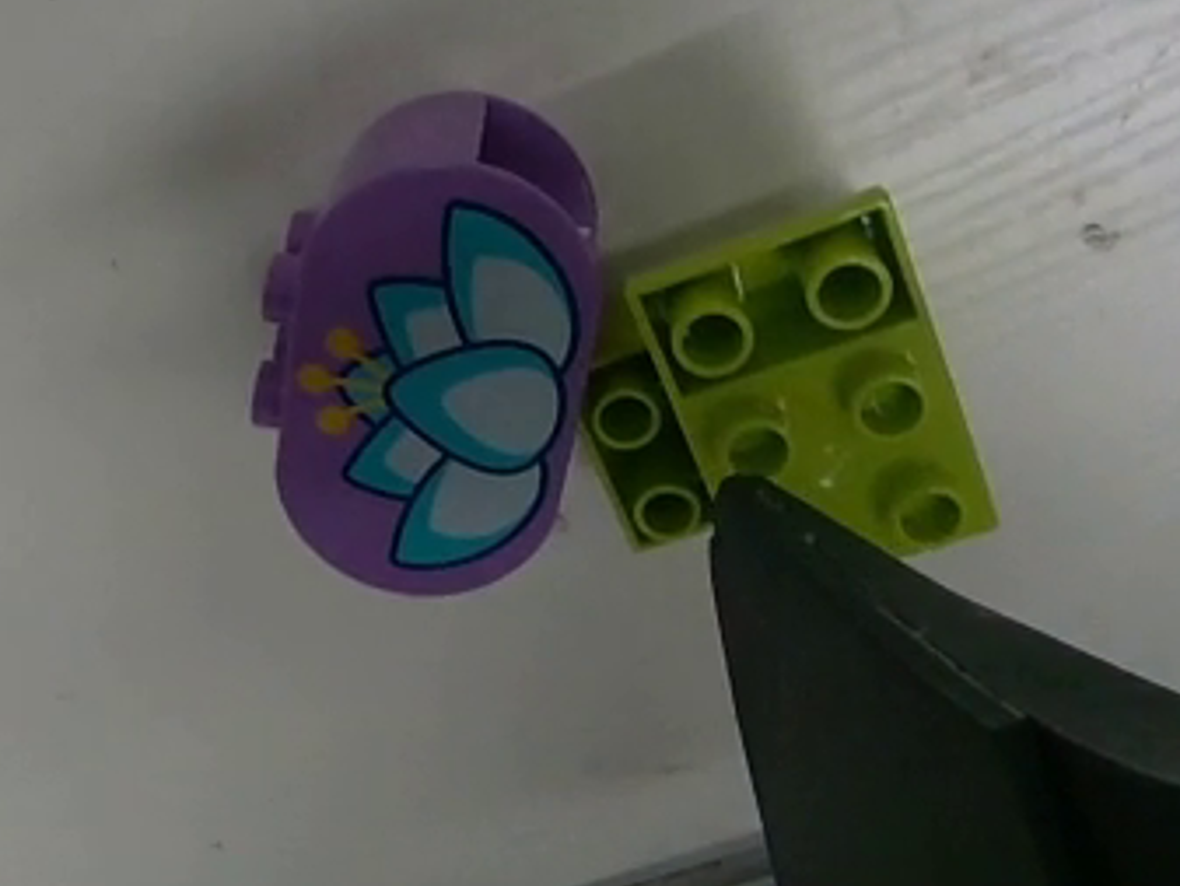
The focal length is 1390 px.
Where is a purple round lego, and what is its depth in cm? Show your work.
Pixel: (428, 302)
Endpoints: (374, 583), (473, 92)
Size in the image = √((473 − 374)² + (583 − 92)²) = 501 px
Actual size ≈ 6.8 cm
Distance = focal length × actual size ÷ size in the image = 1390 × 6.8 ÷ 501 = 18.9 cm
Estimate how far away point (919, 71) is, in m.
0.185
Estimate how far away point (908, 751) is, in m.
0.092
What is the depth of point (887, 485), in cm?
16.7
